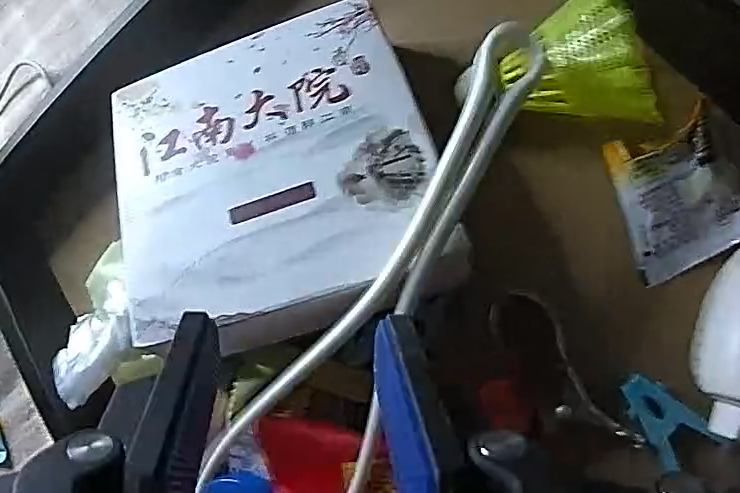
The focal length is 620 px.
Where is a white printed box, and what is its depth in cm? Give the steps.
Position in the image: (274, 165)
Endpoints: (122, 245), (425, 126)
Size in the image = √((425 − 122)² + (245 − 126)²) = 326 px
Actual size ≈ 12.3 cm
Depth = focal length × actual size ÷ size in the image = 620 × 12.3 ÷ 326 = 23.4 cm
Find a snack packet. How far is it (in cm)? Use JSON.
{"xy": [674, 195], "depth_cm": 20.8}
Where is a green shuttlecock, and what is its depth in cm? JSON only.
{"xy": [594, 55], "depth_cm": 20.0}
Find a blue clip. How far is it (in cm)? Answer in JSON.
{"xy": [654, 405], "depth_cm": 19.2}
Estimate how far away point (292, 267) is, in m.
0.209
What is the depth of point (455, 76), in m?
0.267
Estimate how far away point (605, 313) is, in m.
0.215
